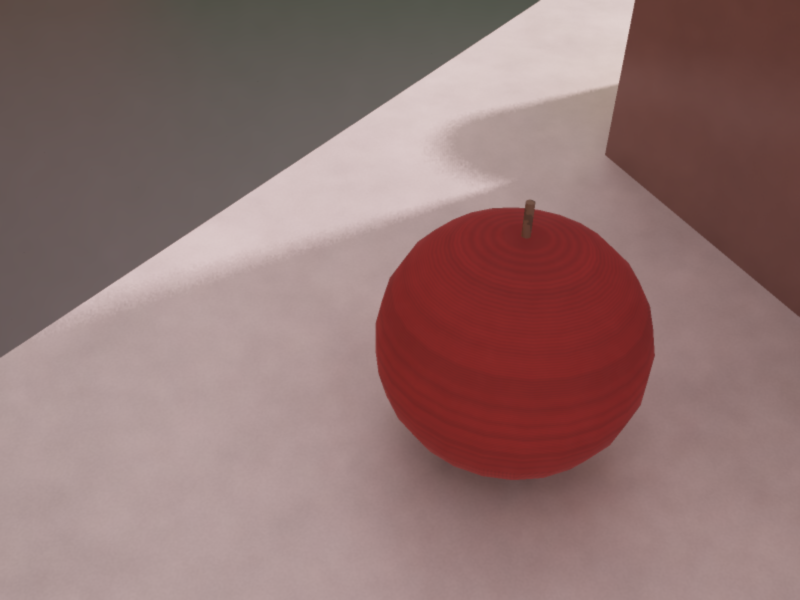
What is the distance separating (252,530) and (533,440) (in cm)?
8.2

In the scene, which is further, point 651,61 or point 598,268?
point 651,61

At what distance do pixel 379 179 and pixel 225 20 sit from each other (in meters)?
2.93

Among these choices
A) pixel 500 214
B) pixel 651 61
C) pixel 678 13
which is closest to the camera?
pixel 500 214

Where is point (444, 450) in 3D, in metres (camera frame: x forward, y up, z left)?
(0.218, -0.040, -0.012)

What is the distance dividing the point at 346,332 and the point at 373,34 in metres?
2.86

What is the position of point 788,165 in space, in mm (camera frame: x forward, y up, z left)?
(296, 49, -140)

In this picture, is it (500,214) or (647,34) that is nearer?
(500,214)

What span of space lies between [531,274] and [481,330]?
0.75 inches

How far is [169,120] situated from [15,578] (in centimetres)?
233.9

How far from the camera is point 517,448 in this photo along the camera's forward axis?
0.679ft

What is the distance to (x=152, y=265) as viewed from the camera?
32.4 cm

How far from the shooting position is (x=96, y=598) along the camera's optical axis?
0.21 meters

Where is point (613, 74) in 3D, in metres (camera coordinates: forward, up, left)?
(0.483, 0.133, -0.126)

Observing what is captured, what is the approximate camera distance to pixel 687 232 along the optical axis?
0.35 meters

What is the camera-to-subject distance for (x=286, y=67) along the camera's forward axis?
2.73 metres

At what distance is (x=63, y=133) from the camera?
2.32 metres

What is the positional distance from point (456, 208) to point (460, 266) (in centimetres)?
15.6

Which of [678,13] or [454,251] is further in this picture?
[678,13]

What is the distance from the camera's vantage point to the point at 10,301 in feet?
5.64

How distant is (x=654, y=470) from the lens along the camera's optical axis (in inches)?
9.70

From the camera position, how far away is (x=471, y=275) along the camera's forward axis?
0.21m

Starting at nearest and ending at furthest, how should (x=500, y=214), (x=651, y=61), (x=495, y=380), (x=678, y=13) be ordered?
(x=495, y=380)
(x=500, y=214)
(x=678, y=13)
(x=651, y=61)
